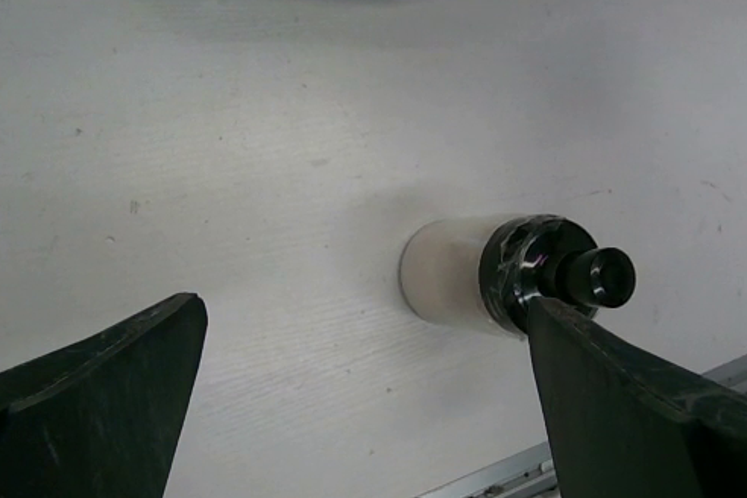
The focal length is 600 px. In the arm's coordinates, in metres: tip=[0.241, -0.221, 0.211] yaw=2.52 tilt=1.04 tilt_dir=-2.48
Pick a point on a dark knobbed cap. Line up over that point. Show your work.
Dark knobbed cap: at (520, 274)
Where the gripper would land: (226, 301)
Gap right in the picture ≈ 0.105 m
Gap up in the picture ≈ 0.013 m
Picture right, in the arm's axes = (cos(yaw), sin(yaw)) = (cos(2.52), sin(2.52)) = (-0.813, 0.582)
Picture up, in the arm's axes = (-sin(yaw), cos(yaw)) = (-0.582, -0.813)
Move = gap right × picture right + gap up × picture up = 0.105 × (-0.813, 0.582) + 0.013 × (-0.582, -0.813) = (-0.093, 0.051) m
New position = tip + move = (0.241, -0.221) + (-0.093, 0.051) = (0.148, -0.170) m
Distance to move = √((-0.093)² + 0.051²) = 0.106 m
Already lined up (within 0.02 m)? 0.106 ≥ 0.02, so no
